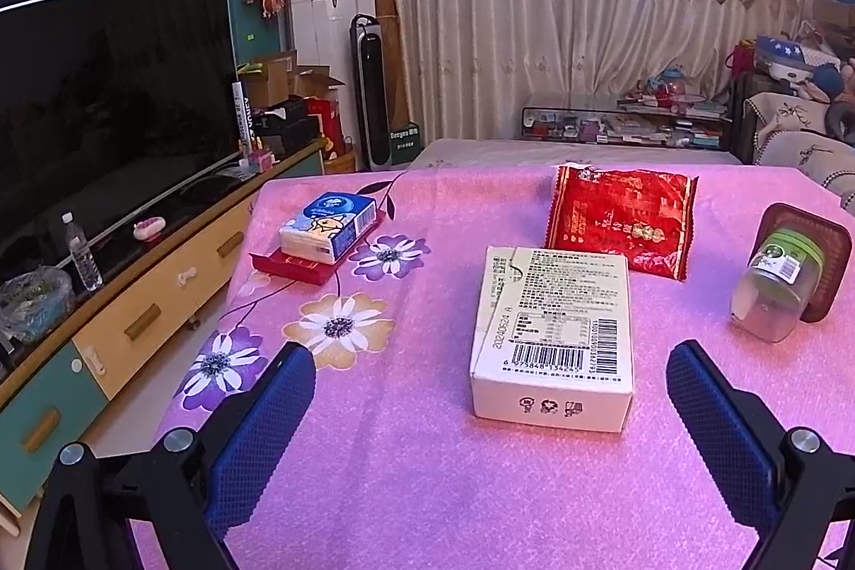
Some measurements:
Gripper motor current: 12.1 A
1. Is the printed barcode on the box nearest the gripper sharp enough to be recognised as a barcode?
Yes, the image is sharp enough there for the barcode to be recognised.
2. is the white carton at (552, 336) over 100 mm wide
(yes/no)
no
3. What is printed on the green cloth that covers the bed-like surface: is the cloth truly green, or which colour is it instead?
Pink
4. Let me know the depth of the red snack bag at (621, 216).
304 mm
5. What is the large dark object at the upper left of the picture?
It is a large flat-screen television.
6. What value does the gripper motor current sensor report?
It reports 12.1 A.
